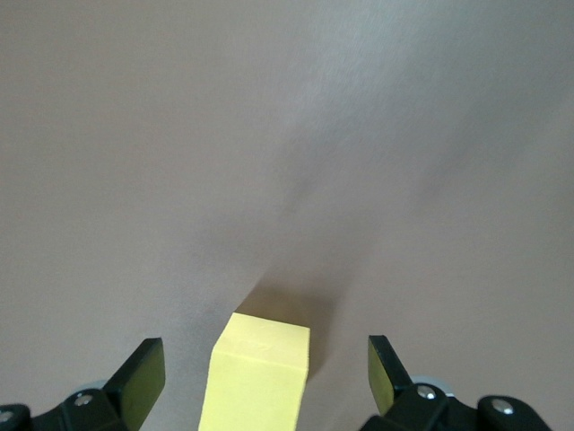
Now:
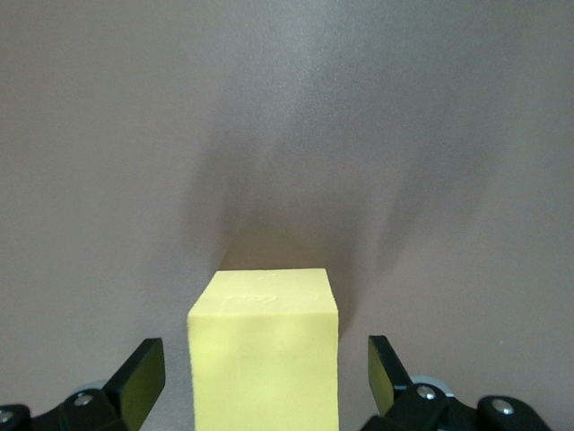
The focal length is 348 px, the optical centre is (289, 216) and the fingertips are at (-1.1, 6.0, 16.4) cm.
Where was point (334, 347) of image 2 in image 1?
[299, 391]
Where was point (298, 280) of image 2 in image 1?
[287, 335]
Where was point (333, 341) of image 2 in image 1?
[300, 387]
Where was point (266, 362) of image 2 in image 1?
[255, 391]
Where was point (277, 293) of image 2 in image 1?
[271, 343]
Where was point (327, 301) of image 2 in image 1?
[302, 359]
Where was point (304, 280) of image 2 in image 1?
[291, 336]
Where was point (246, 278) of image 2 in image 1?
[252, 325]
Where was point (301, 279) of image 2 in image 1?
[290, 335]
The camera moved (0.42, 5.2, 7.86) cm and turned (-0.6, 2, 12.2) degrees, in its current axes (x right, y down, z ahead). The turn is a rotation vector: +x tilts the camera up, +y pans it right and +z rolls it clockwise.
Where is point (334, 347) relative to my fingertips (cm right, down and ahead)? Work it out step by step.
In image 1: (299, 391)
Lens distortion: small
With the camera's turn undone = (299, 391) rotated by (0.6, -2, -12.2) degrees = (323, 381)
Disparity in y = 381 - 347 = 34 px
Pixels from centre = 381 - 216 = 165 px
Depth = (focal length * move down - pixels from centre * move ahead) / disparity = (348 * 5.2 - 165 * 7.86) / 34 = (1809.6 - 1296.9) / 34 = 512.7 / 34 = 15.1 cm
Right of the camera = (x - centre x) * depth / focal length = (334 - 289) * 15.1 / 348 = 2.0 cm
Down from the camera = (y - centre y) * depth / focal length = (347 - 216) * 15.1 / 348 = 5.7 cm
Offset = (right, down, depth) - fingertips = (2.0, 5.7, 15.1) - (-1.1, 6.0, 16.4) = (3.1, -0.3, -1.3) cm
Would the fingertips close on that exact spot? maybe
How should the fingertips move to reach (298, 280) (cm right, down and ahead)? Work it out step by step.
In image 1: (287, 335)
Lens distortion: small
With the camera's turn undone = (287, 335) rotated by (0.6, -2, -12.2) degrees = (300, 330)
Disparity in y = 330 - 280 = 50 px
Pixels from centre = 330 - 216 = 114 px
Depth = (focal length * move down - pixels from centre * move ahead) / disparity = (348 * 5.2 - 114 * 7.86) / 50 = (1809.6 - 896.04) / 50 = 913.56 / 50 = 18.3 cm
Right of the camera = (x - centre x) * depth / focal length = (298 - 289) * 18.3 / 348 = 0.5 cm
Down from the camera = (y - centre y) * depth / focal length = (280 - 216) * 18.3 / 348 = 3.4 cm
Offset = (right, down, depth) - fingertips = (0.5, 3.4, 18.3) - (-1.1, 6.0, 16.4) = (1.6, -2.6, 1.9) cm
Would the fingertips close on that exact spot? no
